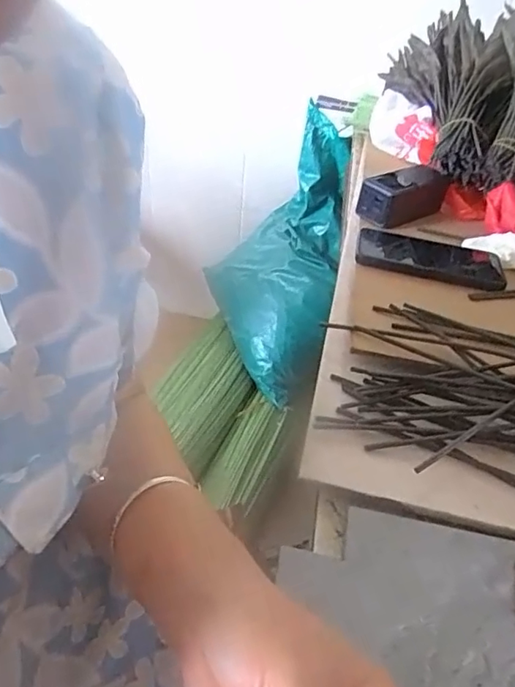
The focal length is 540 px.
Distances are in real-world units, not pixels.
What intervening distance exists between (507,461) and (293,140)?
1.148 meters

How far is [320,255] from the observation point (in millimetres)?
1167

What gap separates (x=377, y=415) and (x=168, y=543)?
0.715 ft

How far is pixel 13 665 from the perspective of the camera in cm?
31.6

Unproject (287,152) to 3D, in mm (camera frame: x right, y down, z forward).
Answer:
(80, -504, 1416)

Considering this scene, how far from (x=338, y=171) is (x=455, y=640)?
94.8 cm

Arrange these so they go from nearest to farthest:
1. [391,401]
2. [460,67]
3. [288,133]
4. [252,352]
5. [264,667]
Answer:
[264,667]
[391,401]
[460,67]
[252,352]
[288,133]

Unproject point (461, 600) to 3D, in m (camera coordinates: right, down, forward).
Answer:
(0.126, 0.159, 0.331)

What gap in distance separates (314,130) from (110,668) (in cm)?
99.6

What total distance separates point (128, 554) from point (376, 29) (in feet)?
4.357

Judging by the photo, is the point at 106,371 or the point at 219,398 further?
the point at 219,398

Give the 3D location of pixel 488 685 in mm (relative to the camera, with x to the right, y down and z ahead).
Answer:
(128, 189, 296)

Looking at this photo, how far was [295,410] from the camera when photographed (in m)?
1.161

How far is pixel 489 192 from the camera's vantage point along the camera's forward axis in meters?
0.711

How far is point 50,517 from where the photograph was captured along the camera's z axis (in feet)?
0.878

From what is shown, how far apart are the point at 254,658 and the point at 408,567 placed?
0.177m

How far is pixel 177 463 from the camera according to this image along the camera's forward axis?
0.347 metres

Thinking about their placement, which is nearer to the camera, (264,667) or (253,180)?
(264,667)

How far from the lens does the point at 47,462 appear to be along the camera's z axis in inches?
10.24

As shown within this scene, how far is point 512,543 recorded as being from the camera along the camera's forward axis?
36.5 cm

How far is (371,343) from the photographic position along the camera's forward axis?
0.466 metres

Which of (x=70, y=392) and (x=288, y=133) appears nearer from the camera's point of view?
(x=70, y=392)

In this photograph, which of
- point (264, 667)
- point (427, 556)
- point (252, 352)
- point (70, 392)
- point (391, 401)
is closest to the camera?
point (264, 667)
